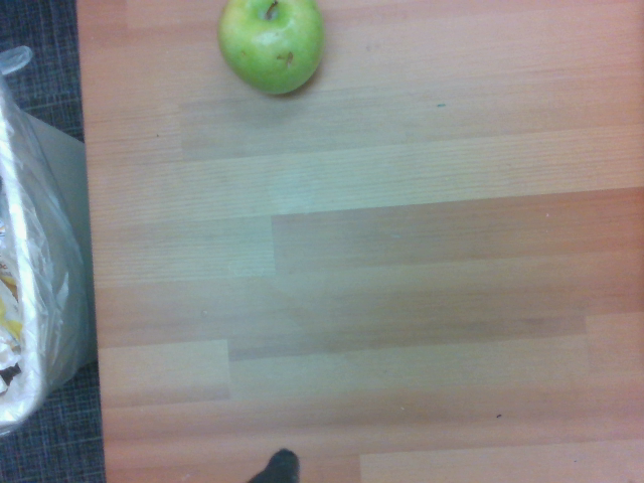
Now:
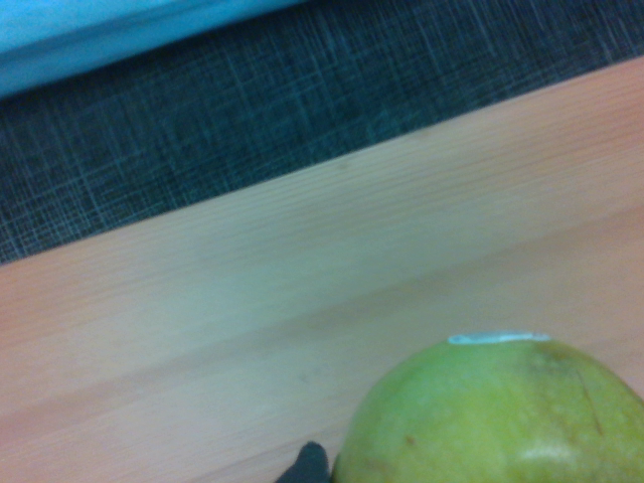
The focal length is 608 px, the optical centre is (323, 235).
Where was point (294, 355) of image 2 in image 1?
[339, 31]
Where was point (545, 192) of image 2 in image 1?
out of view
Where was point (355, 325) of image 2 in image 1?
[381, 21]
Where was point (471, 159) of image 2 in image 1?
out of view
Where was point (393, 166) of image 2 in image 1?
out of view
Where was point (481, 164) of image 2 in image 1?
out of view
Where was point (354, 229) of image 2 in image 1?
out of view
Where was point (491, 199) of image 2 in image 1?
out of view
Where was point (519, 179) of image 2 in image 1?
out of view
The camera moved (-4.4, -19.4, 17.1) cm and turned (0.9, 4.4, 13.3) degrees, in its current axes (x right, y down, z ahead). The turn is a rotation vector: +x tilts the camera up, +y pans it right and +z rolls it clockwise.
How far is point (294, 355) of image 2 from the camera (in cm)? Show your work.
Same point in image 1: (339, 31)
Lens distortion: small
Corrected for the turn = (339, 31) rotated by (-0.9, -4.4, -13.3) degrees = (246, 48)
Parallax in y = 48 − 355 = -307 px
Pixels from centre = 48 − 235 = -187 px
Depth = (focal length × move down − pixels from centre × move ahead) / parallax = (608 × (-19.4) − (-187) × 17.1) / (-307) = (-11795.2 − (-3197.7)) / (-307) = -8597.5 / (-307) = 28.0 cm
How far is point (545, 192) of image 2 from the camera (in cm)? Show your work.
Same point in image 1: out of view, so can't triangulate
Depth by eye ≈ 28.8 cm
